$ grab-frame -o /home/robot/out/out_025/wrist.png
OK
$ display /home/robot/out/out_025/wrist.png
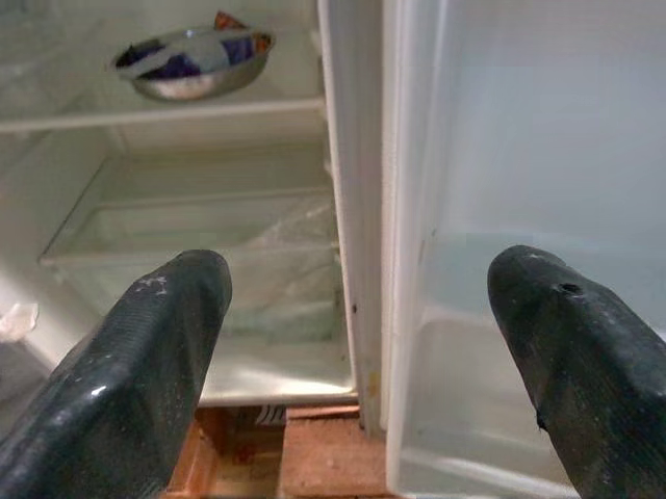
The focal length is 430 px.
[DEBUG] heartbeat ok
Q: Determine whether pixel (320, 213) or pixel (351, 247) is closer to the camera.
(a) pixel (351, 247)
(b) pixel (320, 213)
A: a
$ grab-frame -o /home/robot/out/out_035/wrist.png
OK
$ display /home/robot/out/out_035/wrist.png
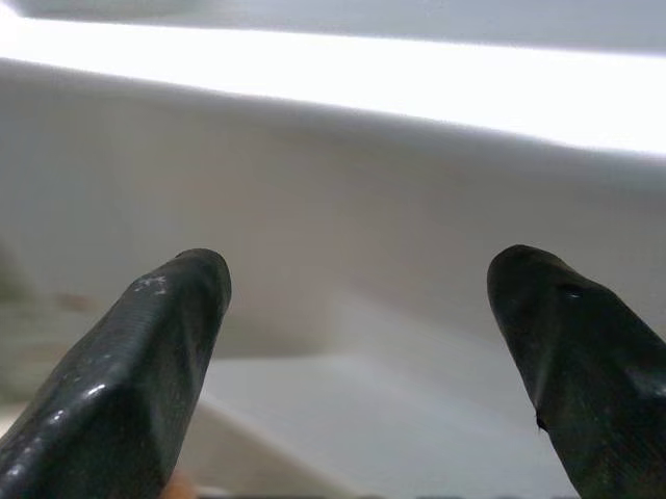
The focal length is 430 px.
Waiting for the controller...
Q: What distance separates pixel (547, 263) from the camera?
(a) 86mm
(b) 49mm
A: a
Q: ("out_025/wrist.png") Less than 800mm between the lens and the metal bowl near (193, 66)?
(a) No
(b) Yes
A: b
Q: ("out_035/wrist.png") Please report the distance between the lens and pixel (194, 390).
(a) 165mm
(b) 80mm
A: b
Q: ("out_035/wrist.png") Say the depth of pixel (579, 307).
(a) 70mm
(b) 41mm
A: a
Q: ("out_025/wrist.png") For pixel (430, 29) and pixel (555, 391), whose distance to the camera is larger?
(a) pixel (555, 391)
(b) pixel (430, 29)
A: b
